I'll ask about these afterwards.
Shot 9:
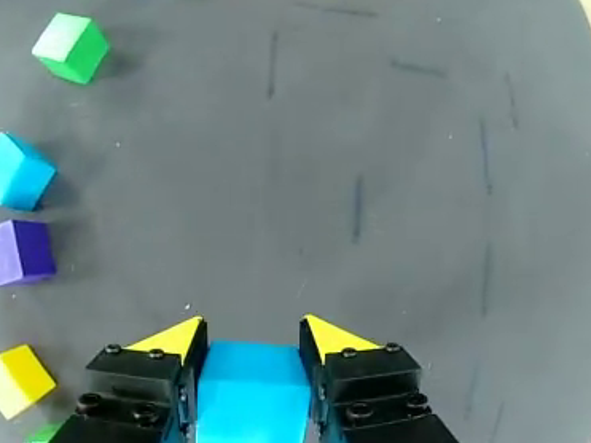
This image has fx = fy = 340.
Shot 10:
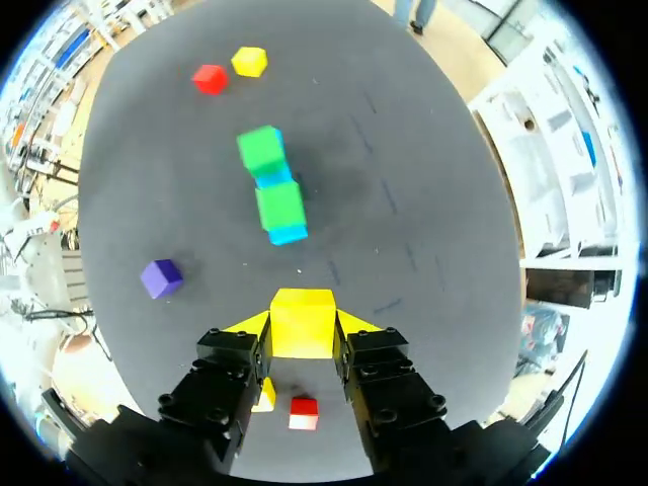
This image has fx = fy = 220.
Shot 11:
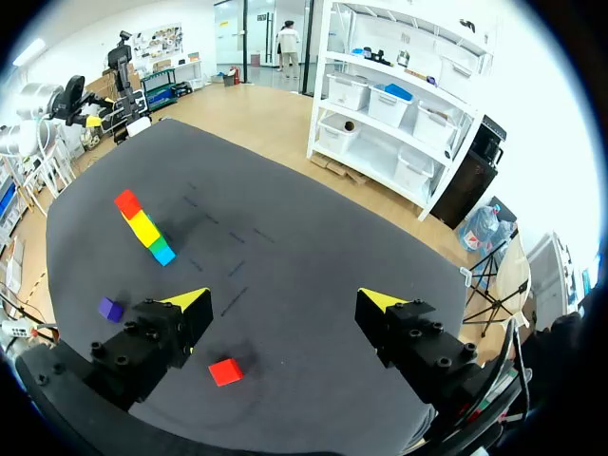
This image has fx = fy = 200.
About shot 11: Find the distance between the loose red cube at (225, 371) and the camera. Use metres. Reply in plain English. Seen from the camera, the loose red cube at (225, 371) lies at a depth of 0.180 metres.
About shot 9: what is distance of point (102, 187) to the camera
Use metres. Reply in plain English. The depth of point (102, 187) is 0.154 metres.
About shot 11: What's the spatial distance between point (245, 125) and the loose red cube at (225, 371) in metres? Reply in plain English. As the crow flies, point (245, 125) to the loose red cube at (225, 371) is 2.290 metres.
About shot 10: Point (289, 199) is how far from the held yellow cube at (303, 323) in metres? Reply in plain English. The distance from the held yellow cube at (303, 323) to point (289, 199) is 0.088 metres.
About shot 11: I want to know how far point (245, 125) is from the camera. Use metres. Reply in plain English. Point (245, 125) sits 2.040 metres from the camera.
